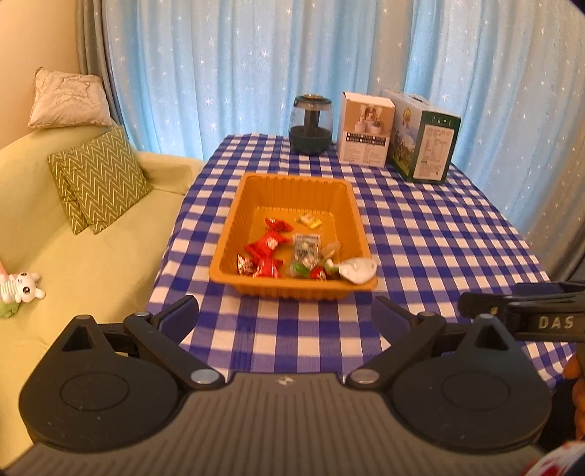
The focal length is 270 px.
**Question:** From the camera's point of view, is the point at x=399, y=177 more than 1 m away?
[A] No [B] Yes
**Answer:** A

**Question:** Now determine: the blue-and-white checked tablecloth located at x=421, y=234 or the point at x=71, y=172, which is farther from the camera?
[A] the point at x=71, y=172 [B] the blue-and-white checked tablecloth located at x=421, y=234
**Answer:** A

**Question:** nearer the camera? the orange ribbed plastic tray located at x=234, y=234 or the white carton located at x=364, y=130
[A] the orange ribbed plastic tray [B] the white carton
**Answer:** A

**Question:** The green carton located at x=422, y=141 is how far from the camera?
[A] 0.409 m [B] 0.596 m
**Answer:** B

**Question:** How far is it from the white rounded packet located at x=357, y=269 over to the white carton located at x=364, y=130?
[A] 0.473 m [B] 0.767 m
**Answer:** A

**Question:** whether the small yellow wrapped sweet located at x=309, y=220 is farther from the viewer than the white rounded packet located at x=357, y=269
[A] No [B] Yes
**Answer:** B

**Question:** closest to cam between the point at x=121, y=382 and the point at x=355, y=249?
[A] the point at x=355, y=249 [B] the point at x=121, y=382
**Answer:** B

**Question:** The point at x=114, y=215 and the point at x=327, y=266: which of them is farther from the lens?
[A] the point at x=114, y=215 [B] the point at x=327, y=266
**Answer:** A

